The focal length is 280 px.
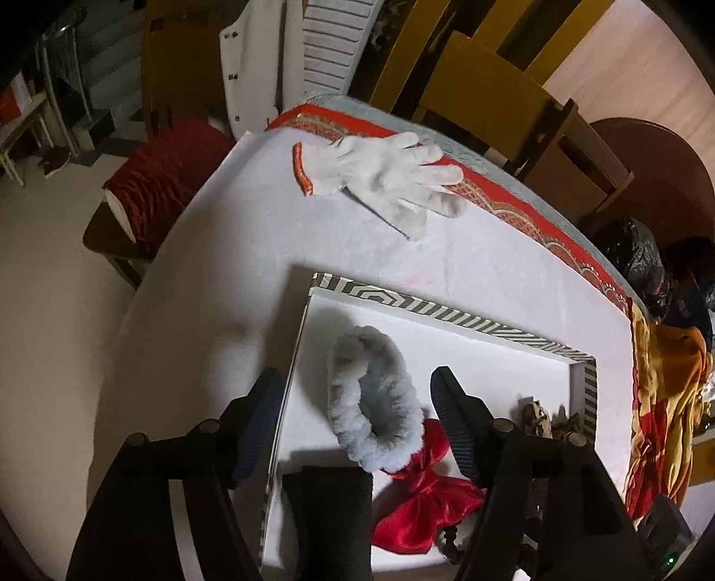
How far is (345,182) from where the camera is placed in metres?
0.23

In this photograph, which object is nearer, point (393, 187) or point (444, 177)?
point (393, 187)

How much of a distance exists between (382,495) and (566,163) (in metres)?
0.88

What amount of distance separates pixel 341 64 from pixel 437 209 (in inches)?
27.82

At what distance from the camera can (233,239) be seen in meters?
0.20

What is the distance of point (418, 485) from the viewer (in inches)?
5.97

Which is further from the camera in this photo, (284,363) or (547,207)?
(547,207)

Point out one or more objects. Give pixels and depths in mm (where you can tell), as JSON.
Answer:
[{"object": "white glove", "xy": [384, 174], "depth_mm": 253}, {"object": "red bow", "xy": [424, 510], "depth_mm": 145}, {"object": "fluffy pale-blue scrunchie", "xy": [371, 402], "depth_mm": 141}, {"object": "shallow striped-rim tray", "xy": [447, 313], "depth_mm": 190}, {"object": "black band", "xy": [330, 514]}]

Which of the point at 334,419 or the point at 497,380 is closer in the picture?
the point at 334,419

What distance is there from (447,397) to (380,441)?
0.05m

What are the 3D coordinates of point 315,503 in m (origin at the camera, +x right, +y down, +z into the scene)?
(-0.025, 0.117, 0.126)

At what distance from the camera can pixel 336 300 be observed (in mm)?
195

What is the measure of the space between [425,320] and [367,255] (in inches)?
2.80

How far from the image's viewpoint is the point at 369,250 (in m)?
0.23

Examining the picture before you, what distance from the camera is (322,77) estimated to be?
635 mm

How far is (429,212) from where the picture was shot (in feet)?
0.87

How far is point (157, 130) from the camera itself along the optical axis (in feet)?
1.83

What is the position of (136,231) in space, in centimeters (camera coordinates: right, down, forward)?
(-51.1, -15.9, 46.5)
